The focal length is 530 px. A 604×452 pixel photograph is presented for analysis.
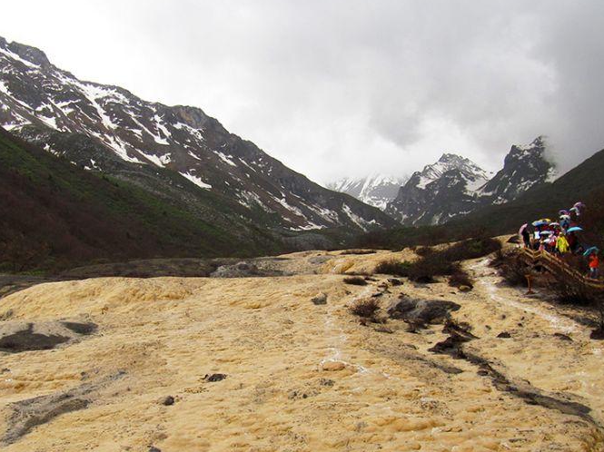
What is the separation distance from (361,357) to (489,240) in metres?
22.2

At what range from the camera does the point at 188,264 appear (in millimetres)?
32937

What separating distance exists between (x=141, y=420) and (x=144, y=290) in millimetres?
12660

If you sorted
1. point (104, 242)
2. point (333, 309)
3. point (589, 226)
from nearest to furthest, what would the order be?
point (333, 309)
point (589, 226)
point (104, 242)

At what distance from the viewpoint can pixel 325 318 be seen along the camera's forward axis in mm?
18240

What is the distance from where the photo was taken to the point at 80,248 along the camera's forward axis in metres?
56.5

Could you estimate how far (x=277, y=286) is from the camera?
23.3 metres

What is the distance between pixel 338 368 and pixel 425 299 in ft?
31.1

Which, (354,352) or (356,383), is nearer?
(356,383)

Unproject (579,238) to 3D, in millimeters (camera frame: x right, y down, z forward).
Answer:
(14603, 750, 29694)

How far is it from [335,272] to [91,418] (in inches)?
891

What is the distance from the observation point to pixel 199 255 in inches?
3006

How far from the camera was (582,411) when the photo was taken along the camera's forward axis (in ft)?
34.7

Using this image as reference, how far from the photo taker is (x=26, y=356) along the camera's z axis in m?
14.3

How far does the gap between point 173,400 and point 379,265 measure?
64.9 ft

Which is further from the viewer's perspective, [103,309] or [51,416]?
[103,309]

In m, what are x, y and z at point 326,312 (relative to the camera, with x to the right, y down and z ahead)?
(0.83, 3.16, 19.01)

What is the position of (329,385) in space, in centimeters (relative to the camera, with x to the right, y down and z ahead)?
(57, 354, 1156)

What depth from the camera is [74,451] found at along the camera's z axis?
895 centimetres

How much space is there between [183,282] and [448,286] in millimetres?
12259

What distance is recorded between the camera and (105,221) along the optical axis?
7085 cm

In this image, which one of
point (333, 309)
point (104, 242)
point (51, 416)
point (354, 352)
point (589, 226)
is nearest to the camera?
point (51, 416)
